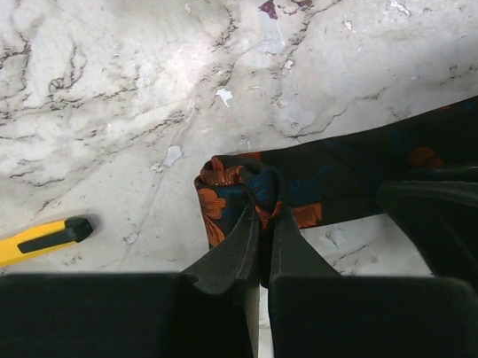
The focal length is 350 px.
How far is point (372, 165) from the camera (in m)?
0.175
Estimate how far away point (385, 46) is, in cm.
16.5
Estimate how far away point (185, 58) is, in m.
0.169
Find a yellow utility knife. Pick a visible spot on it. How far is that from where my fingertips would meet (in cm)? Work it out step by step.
Where the fingertips would meet: at (270, 214), depth ≈ 14.9 cm
Yellow utility knife: at (44, 238), depth ≈ 18.0 cm
Ahead = object depth − fingertip depth = 18.0 − 14.9 = 3.1 cm
Right of the fingertips ≈ -12.0 cm
Down from the fingertips ≈ 1.7 cm
Straight-line distance = √(ahead² + right² + down²) = √(3.1² + (-12.0)² + 1.7²) = 12.5 cm
